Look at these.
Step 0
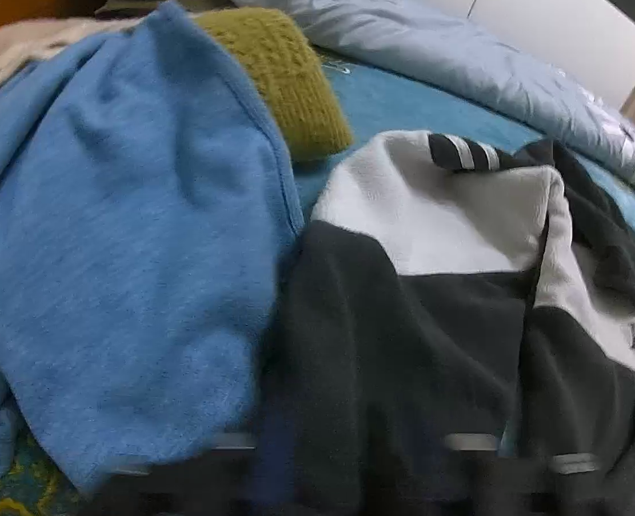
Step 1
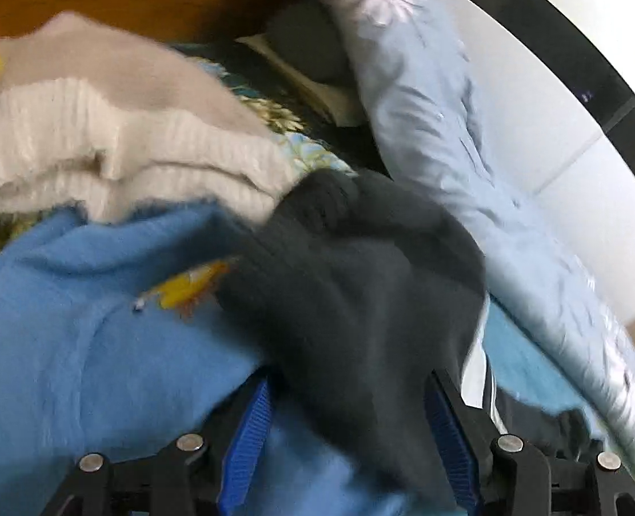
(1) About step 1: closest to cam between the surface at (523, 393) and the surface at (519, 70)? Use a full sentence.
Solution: Between the surface at (523, 393) and the surface at (519, 70), the one closer to the camera is the surface at (523, 393).
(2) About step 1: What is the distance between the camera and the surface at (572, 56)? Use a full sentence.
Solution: The distance from the camera to the surface at (572, 56) is 109.0 cm.
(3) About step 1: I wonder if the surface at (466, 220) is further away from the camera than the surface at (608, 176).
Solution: nope
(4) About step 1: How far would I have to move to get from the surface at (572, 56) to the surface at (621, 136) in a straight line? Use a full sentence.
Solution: The surface at (621, 136) lies at a distance from the surface at (572, 56) of about 43.9 cm.
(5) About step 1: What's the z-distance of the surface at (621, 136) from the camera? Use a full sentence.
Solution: The surface at (621, 136) appears at a camera distance of 111.8 cm.
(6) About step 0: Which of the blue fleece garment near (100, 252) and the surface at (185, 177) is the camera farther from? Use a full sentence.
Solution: Of the blue fleece garment near (100, 252) and the surface at (185, 177), the more remote from the camera is the surface at (185, 177).
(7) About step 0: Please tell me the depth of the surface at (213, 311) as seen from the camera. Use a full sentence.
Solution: Measured from the camera, the surface at (213, 311) is 11.7 cm away.
